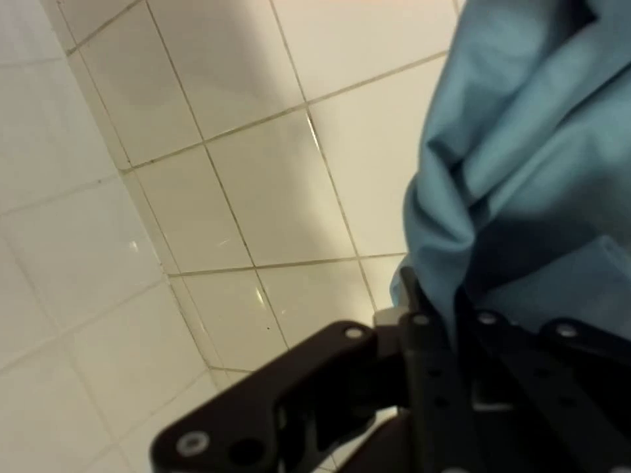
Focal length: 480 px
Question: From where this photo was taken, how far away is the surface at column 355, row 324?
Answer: 12.2 centimeters

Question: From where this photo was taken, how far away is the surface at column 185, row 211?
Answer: 44.3 centimeters

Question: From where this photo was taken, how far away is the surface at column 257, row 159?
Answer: 36.3 centimeters

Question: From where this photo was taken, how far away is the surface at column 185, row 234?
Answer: 45.7 centimeters

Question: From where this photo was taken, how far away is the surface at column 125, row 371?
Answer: 46.6 centimeters

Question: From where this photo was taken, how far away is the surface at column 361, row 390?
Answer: 12.2 centimeters

